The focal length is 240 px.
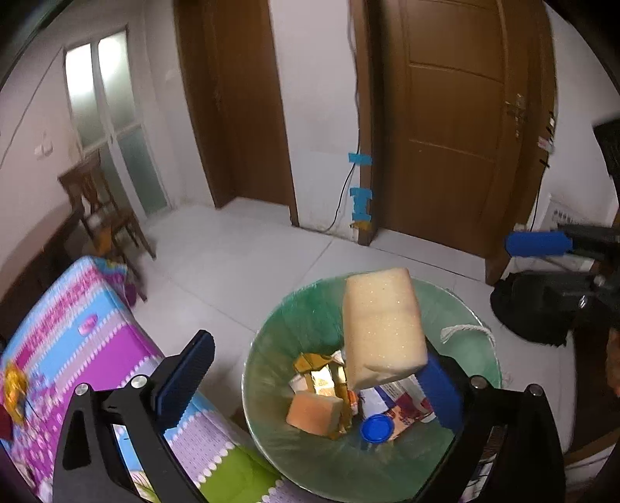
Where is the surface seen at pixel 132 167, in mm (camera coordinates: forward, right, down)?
(1469, -1505, -803)

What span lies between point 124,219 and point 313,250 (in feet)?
3.939

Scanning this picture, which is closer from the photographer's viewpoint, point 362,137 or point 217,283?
point 362,137

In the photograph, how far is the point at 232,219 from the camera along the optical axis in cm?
161.0

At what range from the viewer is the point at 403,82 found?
0.771 m

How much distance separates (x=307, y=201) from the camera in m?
1.279

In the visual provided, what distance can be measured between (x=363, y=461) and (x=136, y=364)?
0.233 meters

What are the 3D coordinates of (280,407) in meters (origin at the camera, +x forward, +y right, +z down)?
(0.189, -0.027, 0.135)

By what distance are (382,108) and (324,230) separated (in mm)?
747

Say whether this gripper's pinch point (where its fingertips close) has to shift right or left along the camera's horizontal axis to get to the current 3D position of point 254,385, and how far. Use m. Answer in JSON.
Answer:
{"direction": "left", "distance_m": 0.046}

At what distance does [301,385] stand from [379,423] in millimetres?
99

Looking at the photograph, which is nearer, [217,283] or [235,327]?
[235,327]

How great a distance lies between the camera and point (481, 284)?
982 mm

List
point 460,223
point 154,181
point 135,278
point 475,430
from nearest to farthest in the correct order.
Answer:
1. point 475,430
2. point 460,223
3. point 135,278
4. point 154,181

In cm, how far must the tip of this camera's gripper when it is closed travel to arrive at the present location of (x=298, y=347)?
12.0

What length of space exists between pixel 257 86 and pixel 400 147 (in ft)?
2.991

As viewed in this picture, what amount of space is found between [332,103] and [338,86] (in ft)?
0.299

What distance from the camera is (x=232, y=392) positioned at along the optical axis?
74.6cm

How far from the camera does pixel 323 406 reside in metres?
0.180

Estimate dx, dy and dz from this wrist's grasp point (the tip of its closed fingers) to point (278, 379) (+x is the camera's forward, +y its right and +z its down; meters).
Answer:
(0.078, -0.031, 0.080)

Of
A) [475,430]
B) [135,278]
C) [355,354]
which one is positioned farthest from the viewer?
[135,278]

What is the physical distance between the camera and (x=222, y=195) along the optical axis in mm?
1740

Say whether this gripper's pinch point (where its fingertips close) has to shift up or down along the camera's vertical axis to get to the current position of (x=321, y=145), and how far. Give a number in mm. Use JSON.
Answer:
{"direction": "up", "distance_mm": 587}

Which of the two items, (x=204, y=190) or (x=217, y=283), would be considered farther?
(x=204, y=190)

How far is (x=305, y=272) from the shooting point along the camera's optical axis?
1162 mm

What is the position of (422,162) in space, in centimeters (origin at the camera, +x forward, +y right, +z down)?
(99.0, 54.9, -48.7)

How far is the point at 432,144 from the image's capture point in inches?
35.58
